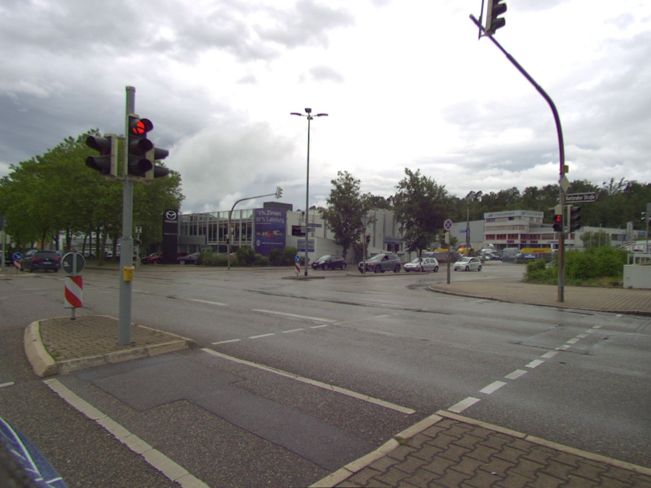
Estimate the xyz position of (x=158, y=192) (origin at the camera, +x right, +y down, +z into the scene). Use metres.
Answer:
(-17.15, -5.11, 42.59)

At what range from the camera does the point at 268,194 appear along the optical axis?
110 ft

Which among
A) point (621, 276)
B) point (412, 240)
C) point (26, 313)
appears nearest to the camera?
point (26, 313)

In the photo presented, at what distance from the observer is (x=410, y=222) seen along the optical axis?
5904 cm

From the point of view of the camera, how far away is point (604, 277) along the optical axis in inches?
721

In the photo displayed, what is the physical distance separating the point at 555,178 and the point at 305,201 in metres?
15.7

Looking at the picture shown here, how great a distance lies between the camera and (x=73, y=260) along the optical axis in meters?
38.2

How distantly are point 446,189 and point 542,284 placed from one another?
40752 mm

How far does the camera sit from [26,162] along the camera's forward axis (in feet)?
155

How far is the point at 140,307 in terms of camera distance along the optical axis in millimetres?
10786

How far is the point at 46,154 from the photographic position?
150 ft

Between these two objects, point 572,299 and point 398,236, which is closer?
point 572,299

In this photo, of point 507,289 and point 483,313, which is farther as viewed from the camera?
point 507,289

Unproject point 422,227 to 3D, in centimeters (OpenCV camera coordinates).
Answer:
(1370, -225, 5648)

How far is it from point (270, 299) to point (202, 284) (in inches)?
293

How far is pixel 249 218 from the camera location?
49664mm

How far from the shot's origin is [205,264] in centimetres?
4004

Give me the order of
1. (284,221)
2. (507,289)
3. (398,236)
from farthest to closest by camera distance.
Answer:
(398,236), (284,221), (507,289)

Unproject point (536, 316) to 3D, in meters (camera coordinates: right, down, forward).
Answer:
(5.02, 1.69, 9.45)

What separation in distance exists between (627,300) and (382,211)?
160 ft

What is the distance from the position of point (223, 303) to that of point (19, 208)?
4219 cm

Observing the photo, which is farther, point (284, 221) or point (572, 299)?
point (284, 221)

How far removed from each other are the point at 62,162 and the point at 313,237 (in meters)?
26.1
